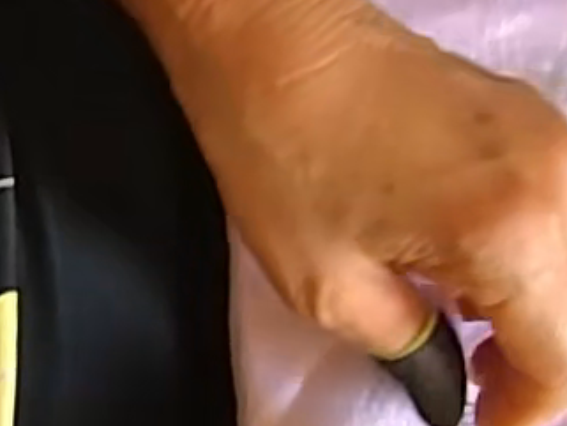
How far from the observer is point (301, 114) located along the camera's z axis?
237 millimetres

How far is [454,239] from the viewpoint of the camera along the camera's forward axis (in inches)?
9.12

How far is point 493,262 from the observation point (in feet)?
0.764

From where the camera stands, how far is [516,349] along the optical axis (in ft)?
0.819

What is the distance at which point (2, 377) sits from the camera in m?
0.264

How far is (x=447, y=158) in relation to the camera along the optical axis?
23.5 centimetres

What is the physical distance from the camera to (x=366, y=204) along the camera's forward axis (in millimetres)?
238

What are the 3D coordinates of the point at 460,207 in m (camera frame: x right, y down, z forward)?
(0.038, -0.001, 0.231)

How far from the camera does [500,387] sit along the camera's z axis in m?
0.270

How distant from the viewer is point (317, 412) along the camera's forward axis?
301 mm

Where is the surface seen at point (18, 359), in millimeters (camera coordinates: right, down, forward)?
(-69, 38, 267)
